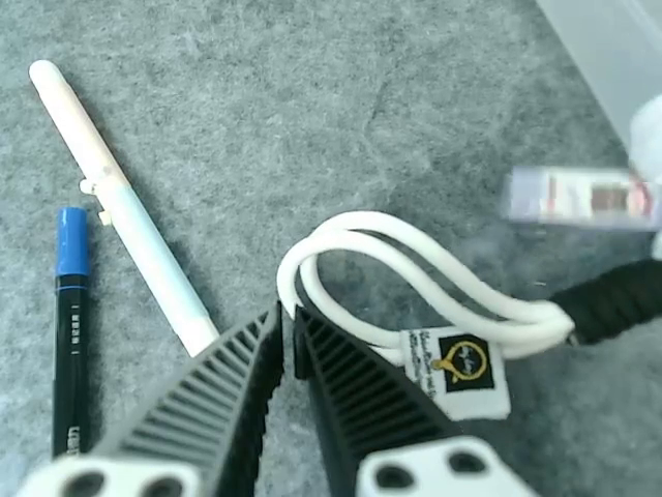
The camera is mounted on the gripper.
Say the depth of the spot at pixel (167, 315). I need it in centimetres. 17.1 centimetres
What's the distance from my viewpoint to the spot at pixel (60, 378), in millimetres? 166 millimetres
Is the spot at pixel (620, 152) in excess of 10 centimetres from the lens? yep
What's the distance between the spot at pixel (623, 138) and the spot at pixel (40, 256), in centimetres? 23.3 centimetres
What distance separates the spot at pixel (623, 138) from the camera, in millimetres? 178 millimetres
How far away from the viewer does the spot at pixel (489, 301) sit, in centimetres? 14.0 centimetres
